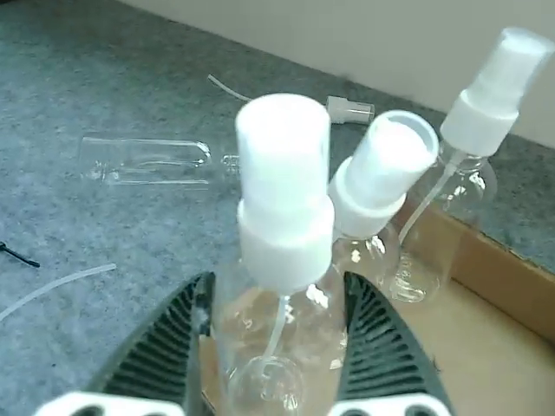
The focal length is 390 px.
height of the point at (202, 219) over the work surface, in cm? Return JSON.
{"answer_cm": 0.0}
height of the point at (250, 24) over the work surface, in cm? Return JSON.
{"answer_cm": 2.2}
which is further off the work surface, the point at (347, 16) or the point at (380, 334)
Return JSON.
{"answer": "point at (380, 334)"}
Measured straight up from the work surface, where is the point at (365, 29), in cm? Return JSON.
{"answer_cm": 5.0}
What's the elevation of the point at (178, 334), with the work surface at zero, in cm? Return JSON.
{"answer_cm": 11.2}
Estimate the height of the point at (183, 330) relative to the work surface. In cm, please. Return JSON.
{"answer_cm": 11.1}
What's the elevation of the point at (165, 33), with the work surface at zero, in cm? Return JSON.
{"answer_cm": 0.0}
